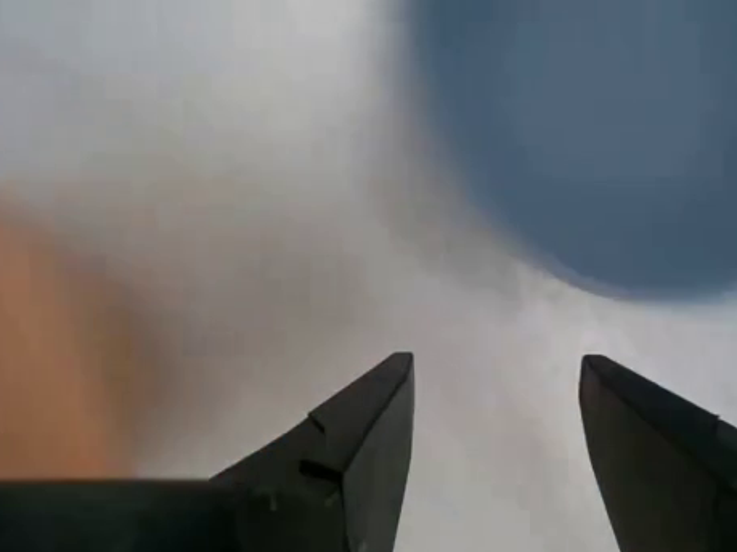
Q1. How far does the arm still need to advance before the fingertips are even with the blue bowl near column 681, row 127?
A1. Around 0.09 m

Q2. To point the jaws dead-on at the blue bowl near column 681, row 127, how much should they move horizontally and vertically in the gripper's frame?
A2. 0.07 m to the right, 0.05 m up

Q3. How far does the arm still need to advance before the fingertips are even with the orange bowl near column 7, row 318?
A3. Around 0.07 m

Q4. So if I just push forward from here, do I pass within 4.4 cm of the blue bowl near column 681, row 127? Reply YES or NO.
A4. NO

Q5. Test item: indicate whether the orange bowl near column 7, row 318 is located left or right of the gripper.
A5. Left

